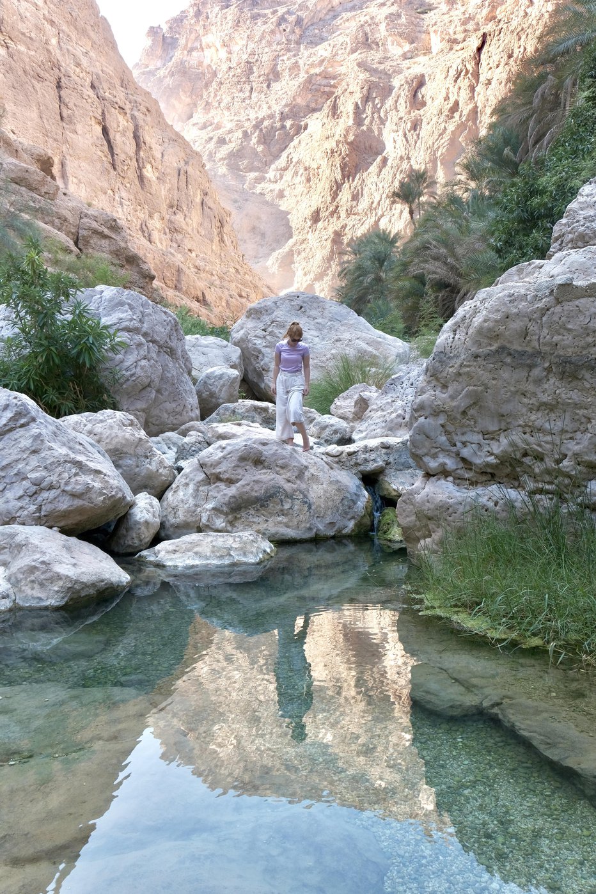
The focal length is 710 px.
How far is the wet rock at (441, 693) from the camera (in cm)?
318.4
